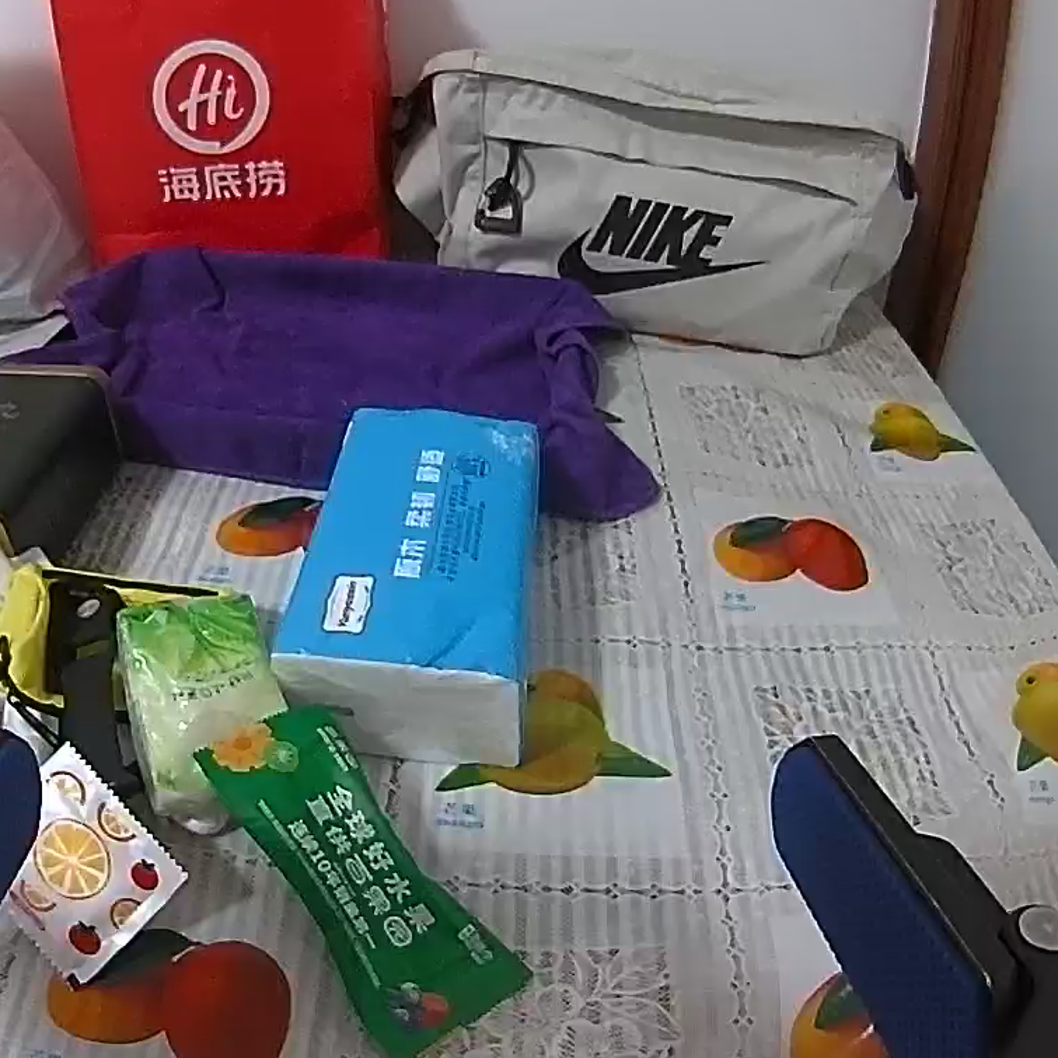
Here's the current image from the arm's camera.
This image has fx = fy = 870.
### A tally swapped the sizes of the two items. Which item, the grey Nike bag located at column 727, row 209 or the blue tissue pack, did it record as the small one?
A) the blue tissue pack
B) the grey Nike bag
B) the grey Nike bag

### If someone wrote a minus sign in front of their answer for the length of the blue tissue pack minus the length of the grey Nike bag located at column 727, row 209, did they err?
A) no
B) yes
A) no

